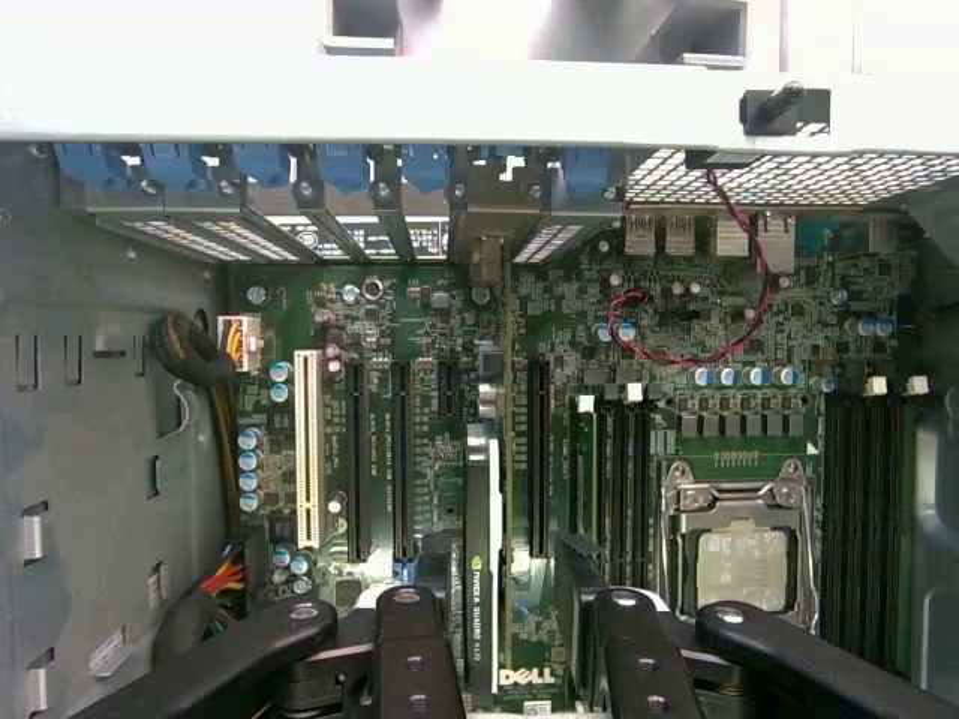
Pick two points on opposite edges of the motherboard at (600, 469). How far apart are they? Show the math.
Physical size ~ 30.9 cm
Edge pixels: (241, 500), (904, 443)
Apparent size = sqrt((904 - 241)**2 + (500 - 443)**2) = 665 px
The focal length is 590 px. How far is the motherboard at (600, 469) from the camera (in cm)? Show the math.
Distance = focal length * physical size / apparent size = 590 * 30.9 / 665 = 27.4 cm
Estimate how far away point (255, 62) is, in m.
0.113
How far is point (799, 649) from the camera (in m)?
0.088
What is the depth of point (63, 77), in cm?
11.2
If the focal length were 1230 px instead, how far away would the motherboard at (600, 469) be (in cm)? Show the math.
Distance = focal length * physical size / apparent size = 1230 * 30.9 / 665 = 57.2 cm
